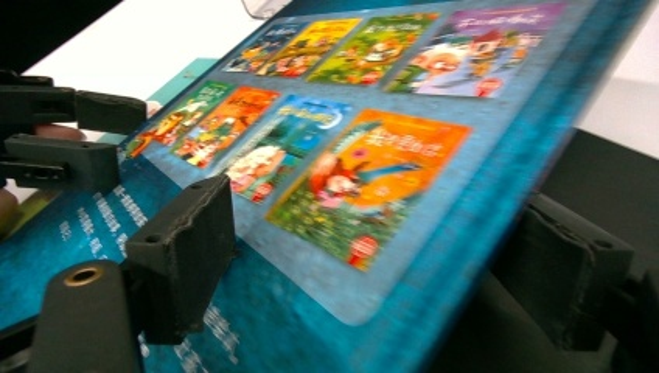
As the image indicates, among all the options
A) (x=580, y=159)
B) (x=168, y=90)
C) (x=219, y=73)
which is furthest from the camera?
(x=168, y=90)

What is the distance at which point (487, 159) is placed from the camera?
8.3cm

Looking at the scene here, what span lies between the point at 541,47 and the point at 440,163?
0.05 metres

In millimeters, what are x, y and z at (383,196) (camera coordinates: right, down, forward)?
(15, 2, 90)

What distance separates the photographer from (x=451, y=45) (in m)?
0.13

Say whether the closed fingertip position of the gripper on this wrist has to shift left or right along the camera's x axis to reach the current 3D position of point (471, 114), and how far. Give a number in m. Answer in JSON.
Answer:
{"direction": "right", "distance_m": 0.032}

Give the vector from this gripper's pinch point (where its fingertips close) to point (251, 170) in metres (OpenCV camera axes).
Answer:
(-0.039, -0.015, 0.019)

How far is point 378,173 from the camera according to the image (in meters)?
0.10

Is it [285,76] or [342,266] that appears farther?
[285,76]

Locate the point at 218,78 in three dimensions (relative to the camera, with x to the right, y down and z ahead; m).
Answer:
(-0.072, -0.072, 0.222)

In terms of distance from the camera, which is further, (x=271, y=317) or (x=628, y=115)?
(x=628, y=115)

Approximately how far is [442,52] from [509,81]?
3.8cm

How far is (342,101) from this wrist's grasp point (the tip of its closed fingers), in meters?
0.05

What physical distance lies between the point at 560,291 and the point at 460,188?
2.9 centimetres

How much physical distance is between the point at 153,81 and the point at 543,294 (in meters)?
0.34

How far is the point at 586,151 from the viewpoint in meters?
0.13

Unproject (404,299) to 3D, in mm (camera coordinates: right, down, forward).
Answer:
(16, 24, 71)

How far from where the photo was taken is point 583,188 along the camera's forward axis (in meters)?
0.12

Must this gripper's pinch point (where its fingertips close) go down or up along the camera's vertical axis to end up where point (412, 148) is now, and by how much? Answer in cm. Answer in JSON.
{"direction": "up", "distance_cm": 1.9}

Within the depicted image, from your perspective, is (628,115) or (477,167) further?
(628,115)

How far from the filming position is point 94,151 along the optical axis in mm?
171

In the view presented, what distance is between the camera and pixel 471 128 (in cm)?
9.2

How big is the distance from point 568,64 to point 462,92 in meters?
0.03

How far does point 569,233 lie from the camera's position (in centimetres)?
6.8

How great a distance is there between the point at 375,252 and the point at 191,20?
1.237ft

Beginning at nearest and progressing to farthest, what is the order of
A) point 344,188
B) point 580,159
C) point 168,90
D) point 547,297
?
1. point 547,297
2. point 344,188
3. point 580,159
4. point 168,90

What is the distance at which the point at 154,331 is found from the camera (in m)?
0.07
